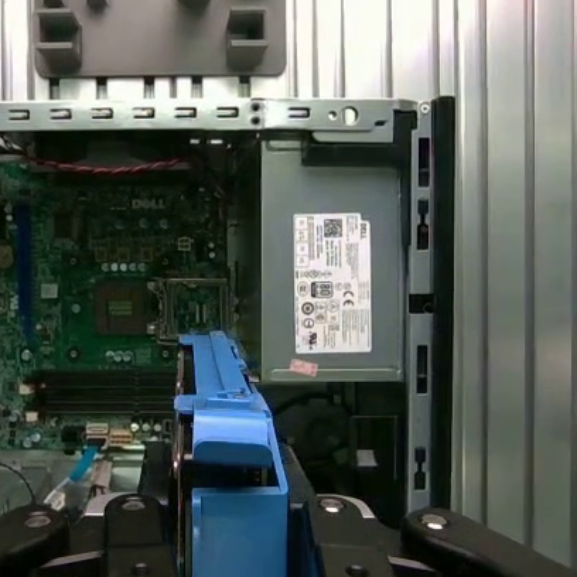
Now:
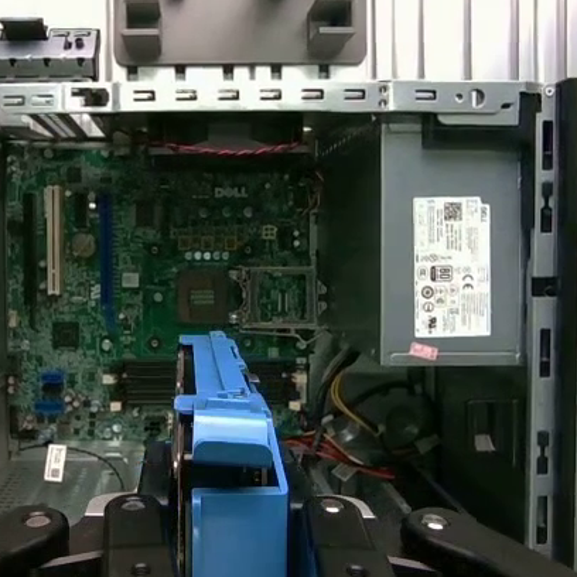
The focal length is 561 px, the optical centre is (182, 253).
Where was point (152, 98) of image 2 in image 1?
[26, 117]
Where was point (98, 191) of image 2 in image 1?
[16, 203]
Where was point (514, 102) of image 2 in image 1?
[388, 120]
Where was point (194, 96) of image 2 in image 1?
[68, 115]
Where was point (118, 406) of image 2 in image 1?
[34, 416]
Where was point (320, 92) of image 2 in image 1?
[193, 110]
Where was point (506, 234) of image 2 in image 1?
[387, 250]
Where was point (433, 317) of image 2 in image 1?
[313, 333]
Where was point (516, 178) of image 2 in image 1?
[396, 195]
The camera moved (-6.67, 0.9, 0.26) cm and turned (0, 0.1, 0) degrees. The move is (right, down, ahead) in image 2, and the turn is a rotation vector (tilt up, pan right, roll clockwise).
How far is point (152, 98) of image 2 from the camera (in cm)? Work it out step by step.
Same point in image 1: (26, 117)
Lens distortion: small
Without the rotation = (26, 117) rotated by (0, -0.1, 0) degrees = (25, 117)
Disparity in x = 25 - 152 = -127 px
Pixels from centre = 25 - 182 = -157 px
Depth = (focal length · move right - pixels from centre · move ahead) / disparity = (561 · (-6.67) - (-157) · 0.26) / (-127) = (-3741.87 - (-40.82)) / (-127) = -3701.05 / (-127) = 29.1 cm
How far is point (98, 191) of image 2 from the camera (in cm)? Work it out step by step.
Same point in image 1: (16, 203)
Lens distortion: small
Without the rotation = (16, 203) rotated by (0, -0.1, 0) degrees = (15, 203)
Disparity in x = 15 - 98 = -83 px
Pixels from centre = 15 - 182 = -167 px
Depth = (focal length · move right - pixels from centre · move ahead) / disparity = (561 · (-6.67) - (-167) · 0.26) / (-83) = (-3741.87 - (-43.42)) / (-83) = -3698.45 / (-83) = 44.6 cm
